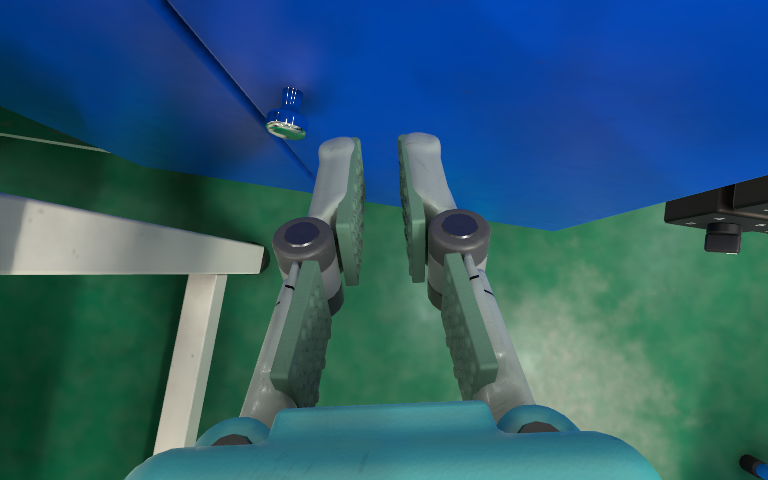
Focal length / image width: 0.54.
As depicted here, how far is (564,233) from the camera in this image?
0.773 meters

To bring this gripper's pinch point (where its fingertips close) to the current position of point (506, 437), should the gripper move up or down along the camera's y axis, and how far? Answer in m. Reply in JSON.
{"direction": "down", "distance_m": 0.042}

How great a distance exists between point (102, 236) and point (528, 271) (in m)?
0.653

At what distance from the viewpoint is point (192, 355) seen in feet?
1.887

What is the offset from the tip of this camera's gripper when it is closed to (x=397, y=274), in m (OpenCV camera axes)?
(0.025, 0.078, 0.640)

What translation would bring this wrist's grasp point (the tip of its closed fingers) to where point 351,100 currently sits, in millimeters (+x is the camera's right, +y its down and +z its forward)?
(-20, -72, 131)

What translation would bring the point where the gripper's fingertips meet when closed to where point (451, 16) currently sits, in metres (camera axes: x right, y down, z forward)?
(0.027, -0.072, 0.030)

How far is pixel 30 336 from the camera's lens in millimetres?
785

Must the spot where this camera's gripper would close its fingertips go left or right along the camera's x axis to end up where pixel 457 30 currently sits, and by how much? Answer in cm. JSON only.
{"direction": "right", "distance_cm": 3.1}

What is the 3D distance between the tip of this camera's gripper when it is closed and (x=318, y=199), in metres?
0.027

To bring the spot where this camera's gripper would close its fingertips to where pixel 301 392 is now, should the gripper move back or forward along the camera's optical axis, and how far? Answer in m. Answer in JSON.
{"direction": "back", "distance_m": 0.050}

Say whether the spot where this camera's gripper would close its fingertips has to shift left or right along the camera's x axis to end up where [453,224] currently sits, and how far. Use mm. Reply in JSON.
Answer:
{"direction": "right", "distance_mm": 18}

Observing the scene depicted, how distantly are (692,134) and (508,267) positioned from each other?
55.0cm

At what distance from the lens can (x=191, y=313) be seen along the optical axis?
1.902ft

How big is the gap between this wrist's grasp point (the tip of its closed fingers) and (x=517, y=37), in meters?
0.094

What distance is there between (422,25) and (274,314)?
13.7 centimetres

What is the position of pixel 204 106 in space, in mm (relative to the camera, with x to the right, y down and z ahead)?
(-138, -103, 326)

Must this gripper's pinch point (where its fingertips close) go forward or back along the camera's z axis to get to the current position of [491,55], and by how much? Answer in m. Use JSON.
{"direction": "forward", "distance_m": 0.053}

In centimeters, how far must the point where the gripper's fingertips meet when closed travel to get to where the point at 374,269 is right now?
64.6

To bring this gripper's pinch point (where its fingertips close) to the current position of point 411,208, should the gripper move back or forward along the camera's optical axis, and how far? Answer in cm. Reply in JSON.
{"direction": "back", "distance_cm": 2.6}
